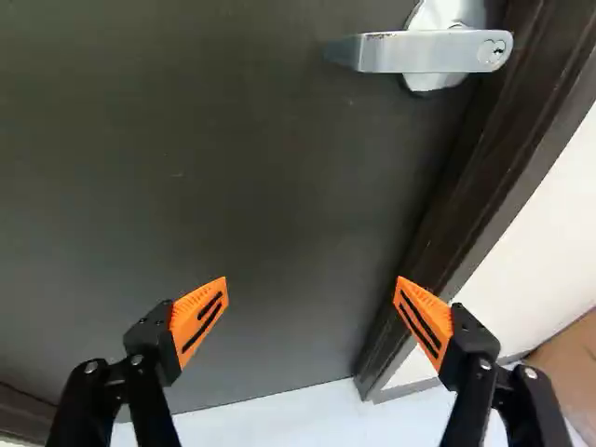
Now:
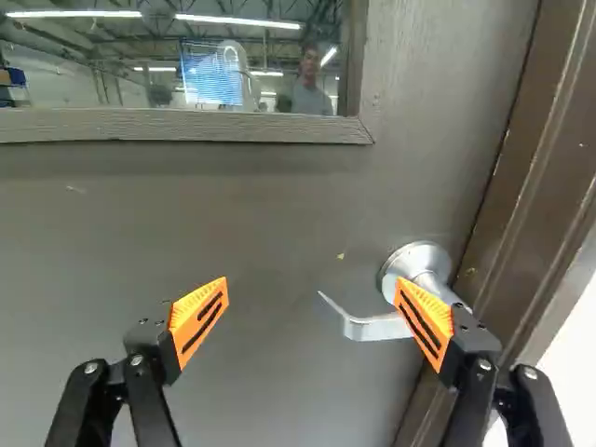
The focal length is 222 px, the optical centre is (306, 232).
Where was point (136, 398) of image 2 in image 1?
on the gripper
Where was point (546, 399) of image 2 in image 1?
on the gripper
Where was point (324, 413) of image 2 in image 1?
[329, 244]
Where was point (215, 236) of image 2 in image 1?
out of view
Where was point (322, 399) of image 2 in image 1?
[328, 226]
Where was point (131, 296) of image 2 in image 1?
[107, 45]
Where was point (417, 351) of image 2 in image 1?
[428, 173]
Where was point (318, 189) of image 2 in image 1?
out of view
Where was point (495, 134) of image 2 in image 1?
out of view
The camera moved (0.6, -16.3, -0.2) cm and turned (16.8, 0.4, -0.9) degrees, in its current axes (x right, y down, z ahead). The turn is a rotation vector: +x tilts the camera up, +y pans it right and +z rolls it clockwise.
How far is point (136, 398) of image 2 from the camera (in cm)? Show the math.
Match in image 1: it moves with the camera, so can't triangulate
Depth by eye: about 8.8 cm
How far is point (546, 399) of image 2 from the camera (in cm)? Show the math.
Match in image 1: it moves with the camera, so can't triangulate
Depth by eye: about 8.6 cm
